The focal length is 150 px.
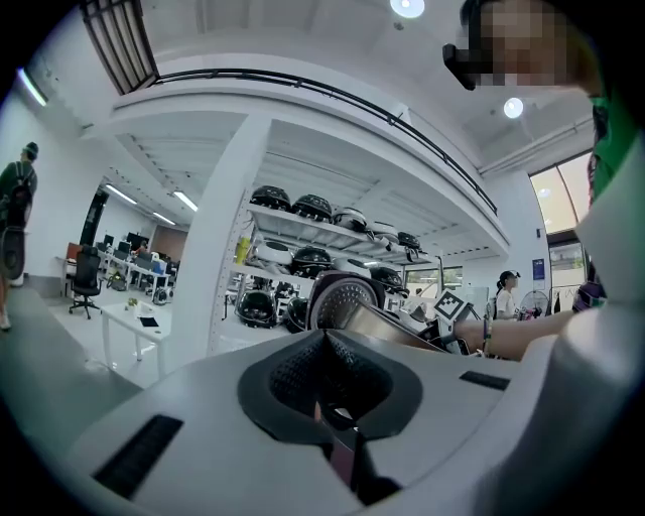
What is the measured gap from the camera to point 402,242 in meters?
1.387

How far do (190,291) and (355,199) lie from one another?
2538 mm

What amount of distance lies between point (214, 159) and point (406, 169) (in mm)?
2621

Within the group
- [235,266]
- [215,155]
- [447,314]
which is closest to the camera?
[447,314]

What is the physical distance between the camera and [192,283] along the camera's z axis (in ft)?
2.403

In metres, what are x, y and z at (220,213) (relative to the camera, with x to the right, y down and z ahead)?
(-0.619, -0.274, 0.815)

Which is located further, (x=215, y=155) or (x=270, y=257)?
(x=215, y=155)

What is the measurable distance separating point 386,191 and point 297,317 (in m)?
1.867

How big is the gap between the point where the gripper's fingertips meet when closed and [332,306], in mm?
344

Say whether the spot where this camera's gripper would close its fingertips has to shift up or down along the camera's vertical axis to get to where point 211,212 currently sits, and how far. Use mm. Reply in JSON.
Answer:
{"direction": "up", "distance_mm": 334}

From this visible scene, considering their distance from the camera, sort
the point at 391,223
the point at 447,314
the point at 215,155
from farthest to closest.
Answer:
the point at 391,223, the point at 215,155, the point at 447,314

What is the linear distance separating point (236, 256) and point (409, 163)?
6.107 ft

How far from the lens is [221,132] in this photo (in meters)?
1.189

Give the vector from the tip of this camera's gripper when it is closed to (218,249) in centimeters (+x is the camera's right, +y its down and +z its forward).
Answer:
(-64.4, -10.5, 72.6)

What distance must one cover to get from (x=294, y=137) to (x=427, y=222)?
2837mm

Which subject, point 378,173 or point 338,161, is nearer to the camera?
point 378,173

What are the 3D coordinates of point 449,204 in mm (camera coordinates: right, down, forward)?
(1689, -709, 1600)

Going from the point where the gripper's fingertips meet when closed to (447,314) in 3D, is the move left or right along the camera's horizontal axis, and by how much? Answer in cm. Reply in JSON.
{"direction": "right", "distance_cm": 27.0}

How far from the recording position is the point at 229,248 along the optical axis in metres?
0.905

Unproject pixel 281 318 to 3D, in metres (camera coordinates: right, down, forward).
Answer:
(-0.339, 0.522, 1.228)

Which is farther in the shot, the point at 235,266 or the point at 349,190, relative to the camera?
the point at 349,190

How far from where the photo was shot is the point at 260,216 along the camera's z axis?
111.2 cm

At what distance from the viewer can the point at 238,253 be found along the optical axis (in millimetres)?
945

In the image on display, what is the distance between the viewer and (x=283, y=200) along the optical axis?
1061 mm

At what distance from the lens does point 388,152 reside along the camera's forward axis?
1.278m

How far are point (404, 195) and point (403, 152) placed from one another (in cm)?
83.1

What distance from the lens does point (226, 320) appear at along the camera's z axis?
101.1 centimetres
